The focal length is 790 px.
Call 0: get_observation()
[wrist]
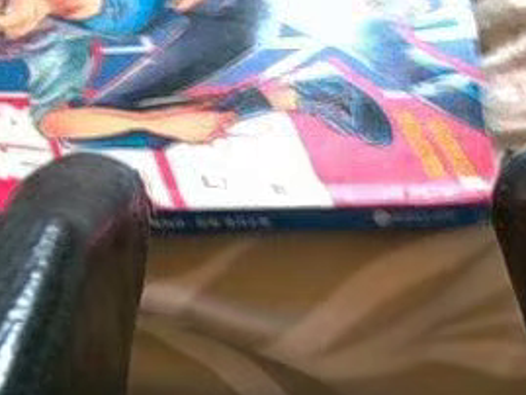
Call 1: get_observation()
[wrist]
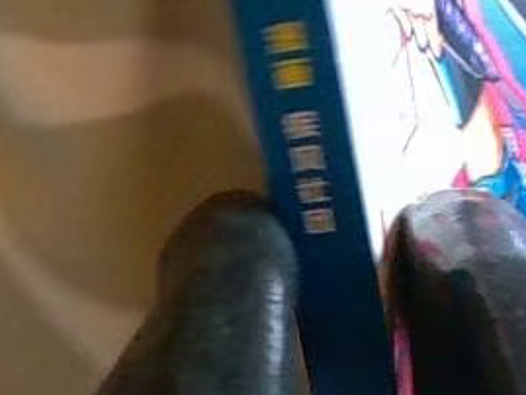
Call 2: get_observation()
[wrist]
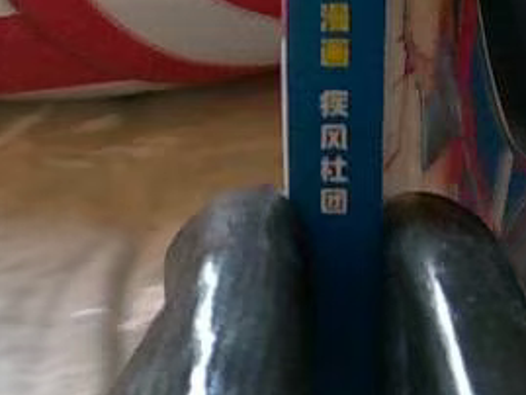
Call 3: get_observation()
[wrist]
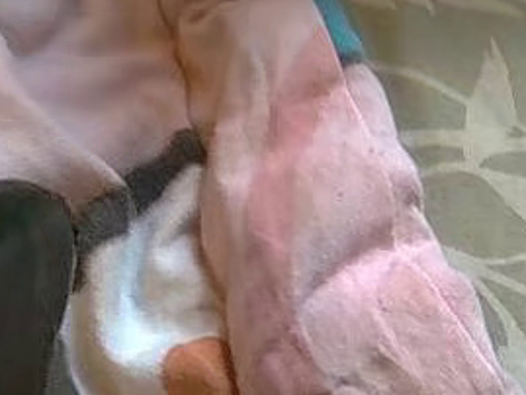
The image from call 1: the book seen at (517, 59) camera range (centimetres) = 12.8
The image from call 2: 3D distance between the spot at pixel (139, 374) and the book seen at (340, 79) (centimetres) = 3.4
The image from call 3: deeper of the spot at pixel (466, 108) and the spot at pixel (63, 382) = spot at pixel (466, 108)
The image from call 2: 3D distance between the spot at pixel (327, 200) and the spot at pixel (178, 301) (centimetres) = 2.1
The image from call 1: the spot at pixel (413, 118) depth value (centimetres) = 10.4
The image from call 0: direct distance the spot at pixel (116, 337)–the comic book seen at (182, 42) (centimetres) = 22.1
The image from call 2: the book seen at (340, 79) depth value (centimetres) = 7.7
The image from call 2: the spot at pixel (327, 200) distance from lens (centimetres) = 8.0
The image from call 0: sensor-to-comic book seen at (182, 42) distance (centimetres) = 29.0
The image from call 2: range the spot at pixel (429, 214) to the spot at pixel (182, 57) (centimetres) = 51.7
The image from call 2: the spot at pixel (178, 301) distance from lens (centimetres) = 6.7
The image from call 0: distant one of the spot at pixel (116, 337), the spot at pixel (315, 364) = spot at pixel (315, 364)
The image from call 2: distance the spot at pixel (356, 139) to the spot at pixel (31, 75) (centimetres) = 55.4
